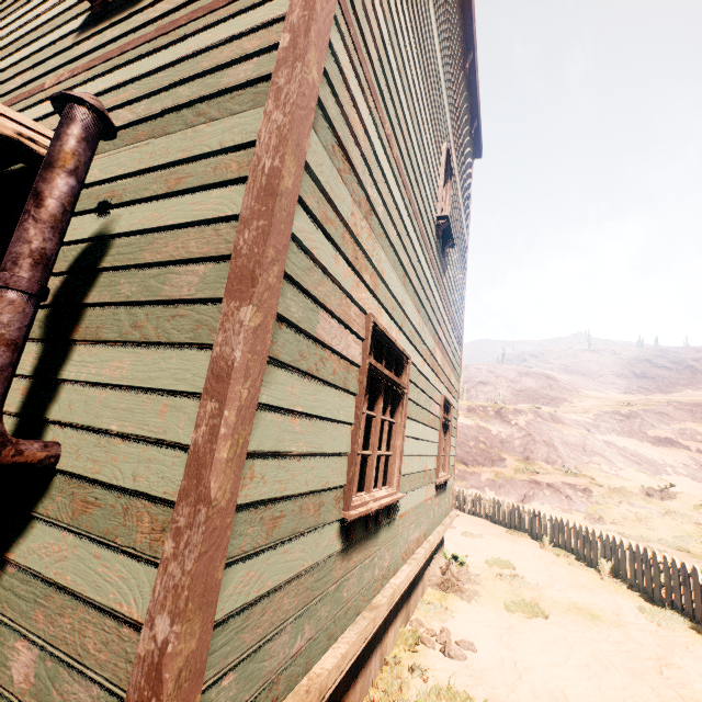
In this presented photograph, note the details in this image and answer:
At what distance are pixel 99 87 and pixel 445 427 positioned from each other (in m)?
7.14

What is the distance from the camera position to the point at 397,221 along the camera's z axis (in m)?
3.47

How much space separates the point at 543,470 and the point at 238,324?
26.2m

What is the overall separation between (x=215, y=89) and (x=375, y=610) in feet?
12.8

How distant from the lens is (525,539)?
1127 cm

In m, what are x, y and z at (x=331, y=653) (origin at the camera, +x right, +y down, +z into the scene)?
(-0.12, 1.95, 2.27)

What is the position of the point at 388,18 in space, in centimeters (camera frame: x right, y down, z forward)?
(33, -290, 306)

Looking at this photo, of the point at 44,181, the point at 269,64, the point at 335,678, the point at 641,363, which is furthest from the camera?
the point at 641,363

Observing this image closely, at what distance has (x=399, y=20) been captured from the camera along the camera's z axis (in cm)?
334

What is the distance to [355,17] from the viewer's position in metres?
2.43

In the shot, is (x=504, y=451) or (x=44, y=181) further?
(x=504, y=451)

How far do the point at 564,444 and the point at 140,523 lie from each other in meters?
33.1

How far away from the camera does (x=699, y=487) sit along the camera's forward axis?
2378cm

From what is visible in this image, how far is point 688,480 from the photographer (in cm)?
2506

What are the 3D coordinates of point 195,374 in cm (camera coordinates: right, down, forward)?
(-67, 10, 151)

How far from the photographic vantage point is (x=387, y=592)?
3.29 meters

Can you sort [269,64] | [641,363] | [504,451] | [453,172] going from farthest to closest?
[641,363], [504,451], [453,172], [269,64]

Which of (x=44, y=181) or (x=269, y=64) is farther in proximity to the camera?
(x=269, y=64)

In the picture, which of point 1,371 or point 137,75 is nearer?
point 1,371

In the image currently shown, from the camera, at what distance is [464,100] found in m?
8.17

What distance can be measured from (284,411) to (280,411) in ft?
0.12

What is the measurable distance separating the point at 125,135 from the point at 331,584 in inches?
129

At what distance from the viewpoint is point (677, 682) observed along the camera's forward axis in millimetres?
4348
